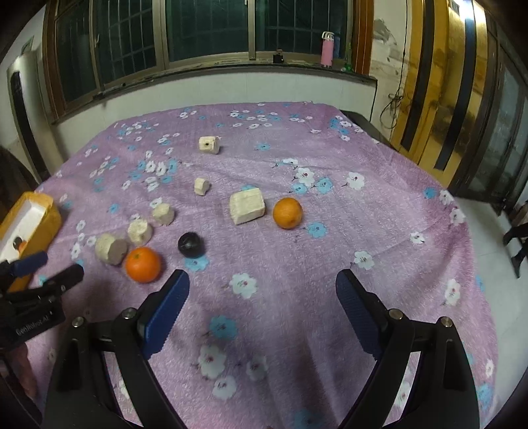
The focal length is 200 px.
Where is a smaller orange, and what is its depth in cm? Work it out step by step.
Pixel: (287, 213)
Edges: (287, 197), (287, 229)
Apparent span = 229 - 197 = 32 px
Physical span: about 3.1 cm
Depth = focal length * physical span / apparent span = 200 * 3.1 / 32 = 19.4 cm
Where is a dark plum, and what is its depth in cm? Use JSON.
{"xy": [191, 244], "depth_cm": 17.3}
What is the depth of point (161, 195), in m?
0.24
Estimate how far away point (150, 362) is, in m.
0.11
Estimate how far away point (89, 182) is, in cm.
28.3
